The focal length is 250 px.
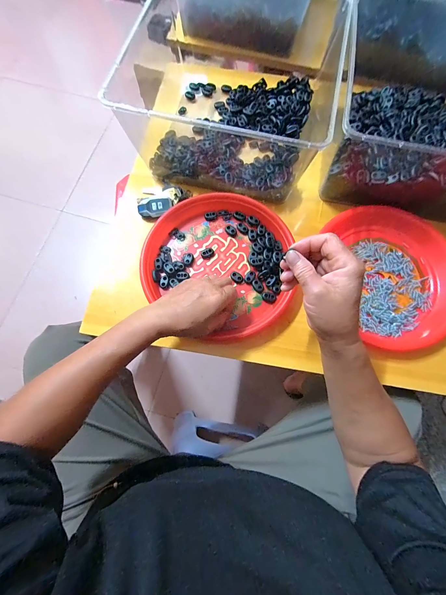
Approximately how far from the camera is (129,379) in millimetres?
531

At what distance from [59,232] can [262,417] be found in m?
1.00

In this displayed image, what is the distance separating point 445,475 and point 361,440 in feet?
2.34

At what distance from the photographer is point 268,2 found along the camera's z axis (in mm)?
476

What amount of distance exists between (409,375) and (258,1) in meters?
0.72

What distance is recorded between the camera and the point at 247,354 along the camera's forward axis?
1.219ft

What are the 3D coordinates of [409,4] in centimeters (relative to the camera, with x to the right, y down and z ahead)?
(31.8, -50.0, 42.6)

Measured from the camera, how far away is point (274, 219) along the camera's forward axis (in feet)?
1.34

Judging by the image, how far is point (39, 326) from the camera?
0.89m

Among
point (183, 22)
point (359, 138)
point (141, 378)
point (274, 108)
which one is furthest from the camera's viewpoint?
point (141, 378)

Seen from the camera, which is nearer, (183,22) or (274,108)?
(274,108)

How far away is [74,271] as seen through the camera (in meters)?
0.94

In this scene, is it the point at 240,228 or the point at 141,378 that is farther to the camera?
the point at 141,378

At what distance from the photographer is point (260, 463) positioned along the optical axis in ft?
1.32

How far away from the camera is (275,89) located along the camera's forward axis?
486 millimetres

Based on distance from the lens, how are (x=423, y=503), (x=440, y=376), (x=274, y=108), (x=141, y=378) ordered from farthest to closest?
1. (x=141, y=378)
2. (x=274, y=108)
3. (x=440, y=376)
4. (x=423, y=503)

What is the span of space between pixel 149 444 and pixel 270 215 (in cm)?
44.7

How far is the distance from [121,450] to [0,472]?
0.762 feet

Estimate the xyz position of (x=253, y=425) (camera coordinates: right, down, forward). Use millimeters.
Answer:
(96, 398, 779)

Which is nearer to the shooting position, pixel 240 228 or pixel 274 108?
pixel 240 228

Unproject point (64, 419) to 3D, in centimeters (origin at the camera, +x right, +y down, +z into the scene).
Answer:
(-15.2, 11.7, 23.9)

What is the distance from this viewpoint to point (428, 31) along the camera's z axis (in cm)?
43.8

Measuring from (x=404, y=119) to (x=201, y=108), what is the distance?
0.36 meters
